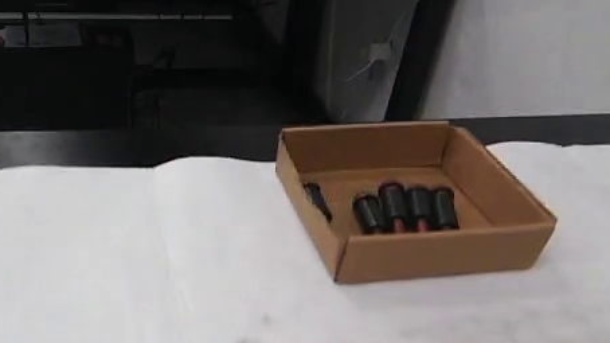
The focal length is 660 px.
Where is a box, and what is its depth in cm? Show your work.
Position in the image: (487, 230)
Opposite edges: (294, 208), (532, 192)
Apparent size = sqrt((532 - 294)**2 + (208 - 192)**2) = 239 px
Real size ~ 17.4 cm
Distance = focal length * real size / apparent size = 660 * 17.4 / 239 = 48.1 cm
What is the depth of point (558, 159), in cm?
61.6
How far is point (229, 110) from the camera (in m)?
2.070
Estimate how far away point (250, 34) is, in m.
2.410
